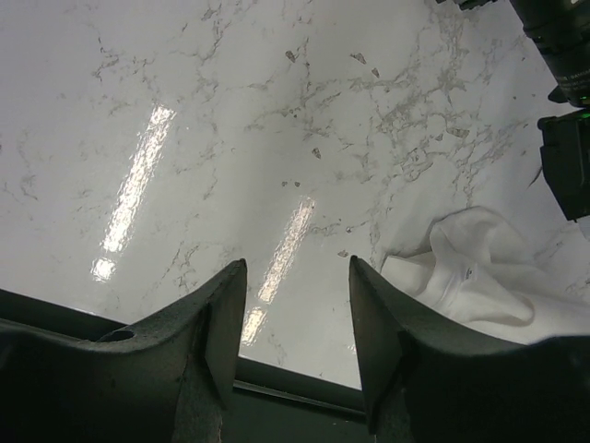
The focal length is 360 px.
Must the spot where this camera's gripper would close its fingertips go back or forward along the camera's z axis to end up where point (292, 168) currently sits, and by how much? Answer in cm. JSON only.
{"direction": "forward", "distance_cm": 18.3}

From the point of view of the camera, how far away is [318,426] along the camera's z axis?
1.343 ft

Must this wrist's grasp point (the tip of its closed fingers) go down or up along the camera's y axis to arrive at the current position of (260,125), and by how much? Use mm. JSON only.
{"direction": "up", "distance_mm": 104}

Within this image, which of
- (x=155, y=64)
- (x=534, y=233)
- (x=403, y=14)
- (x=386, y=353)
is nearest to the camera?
(x=386, y=353)

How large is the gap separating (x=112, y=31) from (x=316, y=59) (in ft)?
0.54

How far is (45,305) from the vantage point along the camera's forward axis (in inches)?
12.30

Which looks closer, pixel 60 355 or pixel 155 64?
pixel 60 355

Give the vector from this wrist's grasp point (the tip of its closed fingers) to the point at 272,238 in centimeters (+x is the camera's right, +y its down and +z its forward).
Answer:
(-2.5, -0.4, 19.5)

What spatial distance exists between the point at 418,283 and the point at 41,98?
1.240 feet

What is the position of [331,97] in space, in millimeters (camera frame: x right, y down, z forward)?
(28, -113, 324)

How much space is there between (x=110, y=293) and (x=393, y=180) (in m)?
0.29

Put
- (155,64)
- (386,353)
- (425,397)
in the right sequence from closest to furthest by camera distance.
(425,397), (386,353), (155,64)

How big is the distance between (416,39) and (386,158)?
110 mm

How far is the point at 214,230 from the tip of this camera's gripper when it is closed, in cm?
19.6

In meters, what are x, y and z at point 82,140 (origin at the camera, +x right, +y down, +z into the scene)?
(-0.175, -0.066, 0.287)

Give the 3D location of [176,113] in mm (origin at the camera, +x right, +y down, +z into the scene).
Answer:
(-103, -91, 299)

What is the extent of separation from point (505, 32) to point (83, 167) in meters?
0.41

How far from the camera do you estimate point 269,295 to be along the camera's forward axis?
14.12 inches

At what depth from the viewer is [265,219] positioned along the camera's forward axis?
33.8 centimetres

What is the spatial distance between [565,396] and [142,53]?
0.33m

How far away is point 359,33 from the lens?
1.038 feet

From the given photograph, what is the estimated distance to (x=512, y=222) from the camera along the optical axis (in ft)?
1.33

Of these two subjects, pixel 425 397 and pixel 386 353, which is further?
pixel 386 353

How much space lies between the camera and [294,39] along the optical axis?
305 mm

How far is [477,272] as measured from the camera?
313 mm

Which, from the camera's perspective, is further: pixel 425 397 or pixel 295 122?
pixel 295 122

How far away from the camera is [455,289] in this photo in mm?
316
